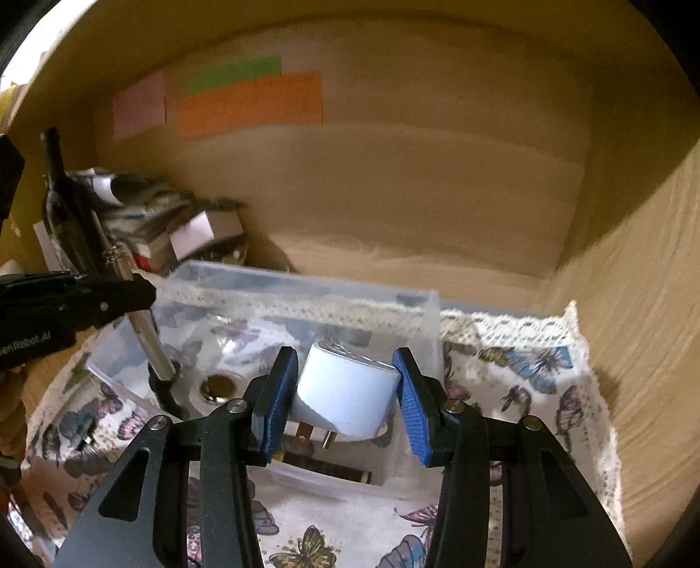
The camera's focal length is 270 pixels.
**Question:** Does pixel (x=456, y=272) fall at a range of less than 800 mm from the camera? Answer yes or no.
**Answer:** Yes

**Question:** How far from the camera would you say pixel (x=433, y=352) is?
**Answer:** Roughly 165 mm

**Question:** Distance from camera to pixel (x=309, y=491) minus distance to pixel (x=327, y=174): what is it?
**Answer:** Roughly -139 mm

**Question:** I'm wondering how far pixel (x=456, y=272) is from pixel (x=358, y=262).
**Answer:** Roughly 128 mm

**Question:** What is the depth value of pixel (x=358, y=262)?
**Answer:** Roughly 347 mm

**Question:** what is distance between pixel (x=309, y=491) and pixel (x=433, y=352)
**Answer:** Roughly 130 mm

